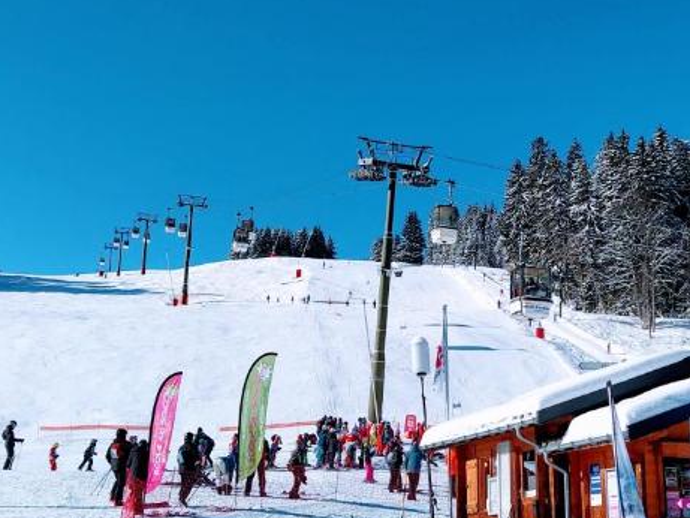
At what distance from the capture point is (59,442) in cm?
3495

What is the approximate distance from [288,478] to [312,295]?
45332mm

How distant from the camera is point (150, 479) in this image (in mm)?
19060

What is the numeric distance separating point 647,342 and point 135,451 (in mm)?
43374

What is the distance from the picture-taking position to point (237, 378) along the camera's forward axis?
147 feet

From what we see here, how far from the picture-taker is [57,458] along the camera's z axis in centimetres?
3027

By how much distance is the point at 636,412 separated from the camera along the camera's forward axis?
45.1 ft

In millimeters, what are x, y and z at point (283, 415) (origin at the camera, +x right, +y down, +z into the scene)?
(-2292, 6076, 39955)

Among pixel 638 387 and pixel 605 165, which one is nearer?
pixel 638 387

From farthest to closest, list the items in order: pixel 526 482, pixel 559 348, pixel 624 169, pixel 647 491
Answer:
pixel 624 169 → pixel 559 348 → pixel 526 482 → pixel 647 491

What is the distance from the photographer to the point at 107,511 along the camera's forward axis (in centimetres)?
1996

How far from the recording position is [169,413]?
18.2 metres

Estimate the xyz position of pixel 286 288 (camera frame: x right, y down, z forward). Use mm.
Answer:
(-4298, 2240, 78743)

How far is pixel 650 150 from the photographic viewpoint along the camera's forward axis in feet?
231

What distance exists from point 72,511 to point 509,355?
3293 cm

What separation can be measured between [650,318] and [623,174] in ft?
42.6

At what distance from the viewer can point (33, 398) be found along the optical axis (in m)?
42.4

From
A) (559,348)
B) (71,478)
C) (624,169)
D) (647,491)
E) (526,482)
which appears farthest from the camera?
(624,169)

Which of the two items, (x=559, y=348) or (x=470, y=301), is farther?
(x=470, y=301)

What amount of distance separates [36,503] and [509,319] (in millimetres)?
43903

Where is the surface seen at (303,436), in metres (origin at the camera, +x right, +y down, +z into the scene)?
(-1.02, 4.56, 26.37)

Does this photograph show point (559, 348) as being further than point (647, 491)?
Yes

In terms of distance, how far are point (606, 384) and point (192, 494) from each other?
38.8 ft
